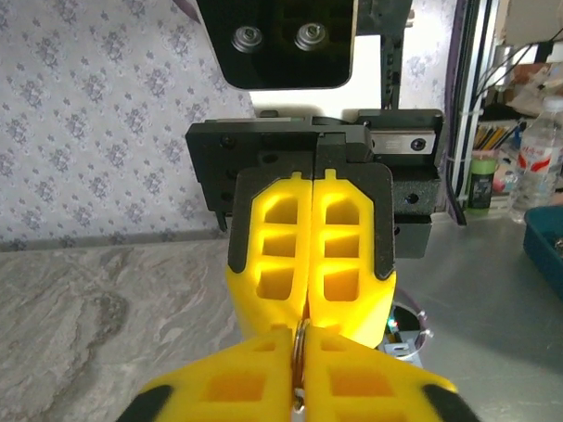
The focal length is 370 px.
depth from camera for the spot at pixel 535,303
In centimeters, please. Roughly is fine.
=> About 50 cm from the camera.
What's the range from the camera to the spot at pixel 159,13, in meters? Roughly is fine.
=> The depth is 0.60 m.
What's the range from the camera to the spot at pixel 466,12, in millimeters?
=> Somewhere near 558 mm.
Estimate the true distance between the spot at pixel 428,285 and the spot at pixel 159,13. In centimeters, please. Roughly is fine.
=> The distance is about 61 cm.
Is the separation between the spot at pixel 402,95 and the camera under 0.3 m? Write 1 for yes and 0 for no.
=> 0
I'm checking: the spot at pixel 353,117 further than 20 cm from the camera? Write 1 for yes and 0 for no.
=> 0
